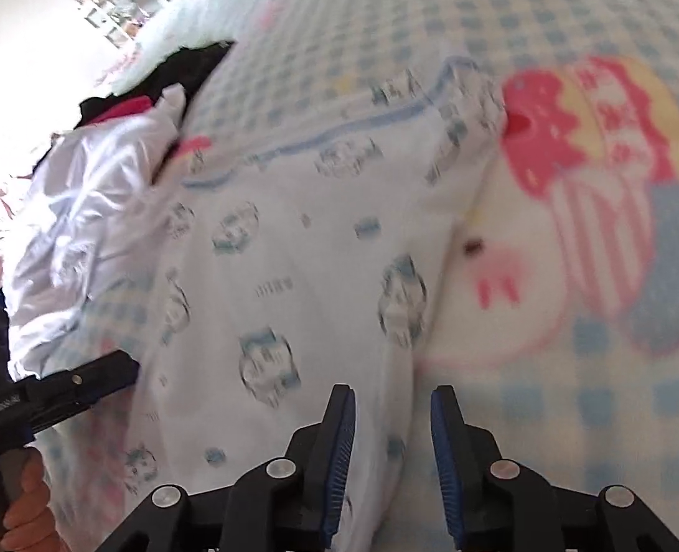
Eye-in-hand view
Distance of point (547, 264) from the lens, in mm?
144 mm
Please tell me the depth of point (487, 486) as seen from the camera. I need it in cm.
6.7 cm
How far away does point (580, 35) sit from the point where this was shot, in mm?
194 mm
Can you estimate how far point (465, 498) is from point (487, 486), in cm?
0.5 cm
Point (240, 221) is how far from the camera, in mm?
244 mm
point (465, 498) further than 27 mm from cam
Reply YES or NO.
YES
